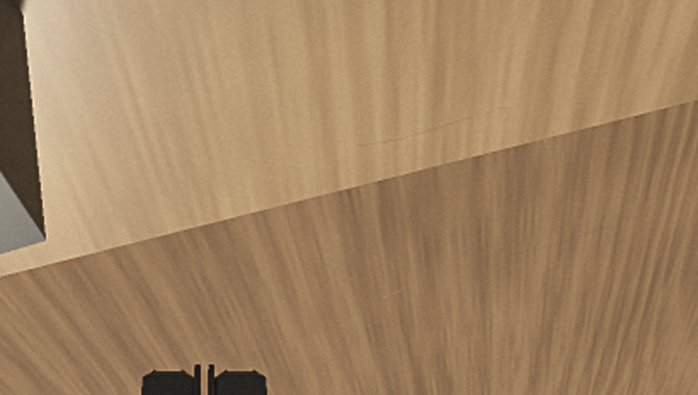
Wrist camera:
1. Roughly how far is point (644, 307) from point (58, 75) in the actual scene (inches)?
7.6 in
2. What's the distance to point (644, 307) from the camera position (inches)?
11.1 in
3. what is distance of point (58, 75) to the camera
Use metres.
0.150 m
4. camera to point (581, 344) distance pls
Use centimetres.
29.2 cm
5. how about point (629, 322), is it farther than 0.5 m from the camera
nope
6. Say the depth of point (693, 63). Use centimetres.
19.6 cm
